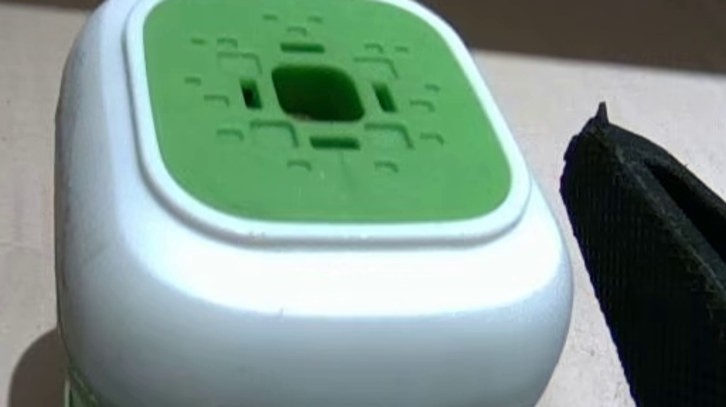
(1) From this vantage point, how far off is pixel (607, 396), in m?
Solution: 0.19 meters.
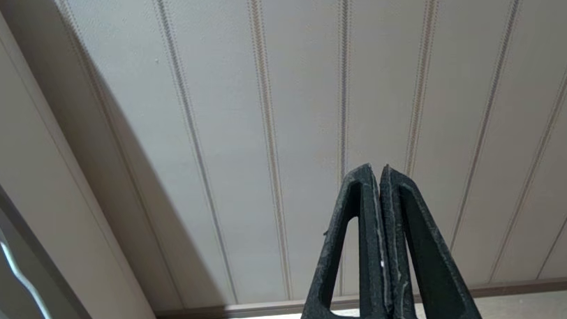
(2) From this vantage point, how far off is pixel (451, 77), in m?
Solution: 0.63 meters.
